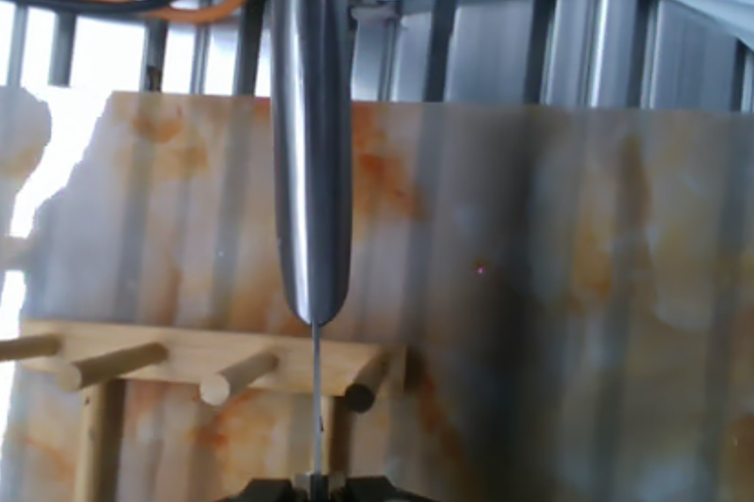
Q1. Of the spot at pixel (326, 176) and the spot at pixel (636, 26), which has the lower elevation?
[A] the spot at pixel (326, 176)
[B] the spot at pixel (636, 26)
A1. B

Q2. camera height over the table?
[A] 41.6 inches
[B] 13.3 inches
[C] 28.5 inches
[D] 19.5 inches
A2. B

